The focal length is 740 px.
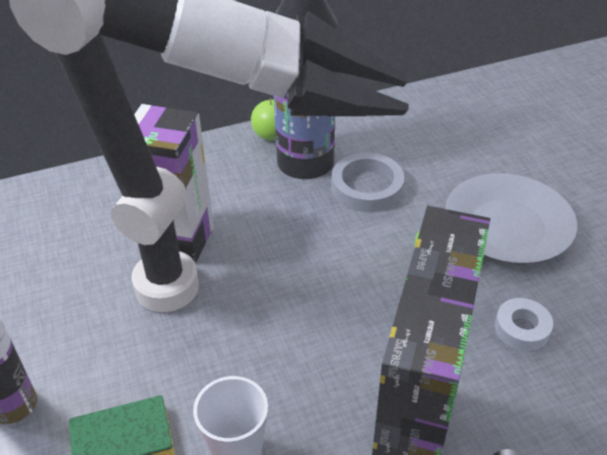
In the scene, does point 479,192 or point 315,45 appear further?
point 479,192

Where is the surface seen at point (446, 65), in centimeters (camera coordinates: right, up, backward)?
(51.6, 58.5, -269.5)

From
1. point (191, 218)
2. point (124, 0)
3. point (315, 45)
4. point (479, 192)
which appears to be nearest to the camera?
point (124, 0)

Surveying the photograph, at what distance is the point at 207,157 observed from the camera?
114.7 cm

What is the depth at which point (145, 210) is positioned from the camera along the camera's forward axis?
811mm

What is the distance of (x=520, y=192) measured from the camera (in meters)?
1.066

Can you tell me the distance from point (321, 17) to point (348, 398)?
472mm

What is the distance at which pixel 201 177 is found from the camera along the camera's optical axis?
952mm

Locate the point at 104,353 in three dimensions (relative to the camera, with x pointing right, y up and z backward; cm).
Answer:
(-23.7, -15.0, -88.7)

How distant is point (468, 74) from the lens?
4.276 ft

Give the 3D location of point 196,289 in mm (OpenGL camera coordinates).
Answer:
(-135, -79, -944)

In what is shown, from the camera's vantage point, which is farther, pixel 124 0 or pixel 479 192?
pixel 479 192

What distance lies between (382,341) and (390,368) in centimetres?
35.4

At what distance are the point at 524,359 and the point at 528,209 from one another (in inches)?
10.17

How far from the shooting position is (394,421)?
1.939ft

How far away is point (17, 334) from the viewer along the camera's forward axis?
0.909 m

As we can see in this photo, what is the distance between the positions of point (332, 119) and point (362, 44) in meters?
1.837

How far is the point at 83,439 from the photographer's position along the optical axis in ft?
2.557

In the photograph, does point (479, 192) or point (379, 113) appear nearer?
point (379, 113)

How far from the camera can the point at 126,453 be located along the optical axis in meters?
0.767

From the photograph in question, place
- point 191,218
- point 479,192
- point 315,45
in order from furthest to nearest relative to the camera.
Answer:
point 479,192, point 191,218, point 315,45

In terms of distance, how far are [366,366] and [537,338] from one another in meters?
0.203

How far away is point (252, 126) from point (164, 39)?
24.34 inches
